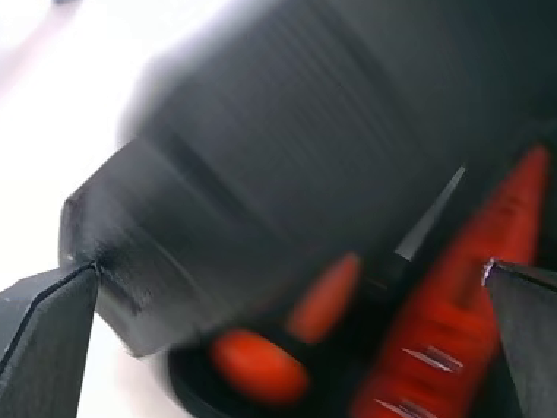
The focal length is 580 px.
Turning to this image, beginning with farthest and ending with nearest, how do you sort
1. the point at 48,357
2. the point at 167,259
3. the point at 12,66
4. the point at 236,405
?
the point at 12,66, the point at 236,405, the point at 167,259, the point at 48,357

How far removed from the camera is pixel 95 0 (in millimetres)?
457

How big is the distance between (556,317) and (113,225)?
68mm

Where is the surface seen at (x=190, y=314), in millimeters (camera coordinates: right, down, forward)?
(-16, 19, 100)

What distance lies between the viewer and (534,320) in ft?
0.292

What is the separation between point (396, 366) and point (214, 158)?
7.0 centimetres

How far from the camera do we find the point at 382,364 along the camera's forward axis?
13.2 cm

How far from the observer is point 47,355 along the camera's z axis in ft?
0.237

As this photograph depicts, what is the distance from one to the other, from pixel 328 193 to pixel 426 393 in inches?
2.22

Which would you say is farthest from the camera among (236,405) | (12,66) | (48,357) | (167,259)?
(12,66)

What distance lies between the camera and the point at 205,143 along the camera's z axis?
8.4cm

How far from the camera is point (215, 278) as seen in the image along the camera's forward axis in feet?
0.304

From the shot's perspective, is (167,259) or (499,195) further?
(499,195)

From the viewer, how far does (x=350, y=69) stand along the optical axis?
83 millimetres

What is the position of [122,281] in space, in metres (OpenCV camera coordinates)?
(-0.027, 0.013, 0.099)

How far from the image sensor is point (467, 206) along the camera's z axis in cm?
15.7

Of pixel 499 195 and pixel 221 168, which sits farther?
pixel 499 195

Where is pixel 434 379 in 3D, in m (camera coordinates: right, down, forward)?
(0.033, 0.036, 0.123)

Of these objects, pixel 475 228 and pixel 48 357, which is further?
pixel 475 228

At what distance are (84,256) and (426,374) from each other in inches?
2.97

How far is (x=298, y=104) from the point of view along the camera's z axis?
0.084 m

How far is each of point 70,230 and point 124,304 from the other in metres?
0.017

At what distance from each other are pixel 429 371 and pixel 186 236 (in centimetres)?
6.6
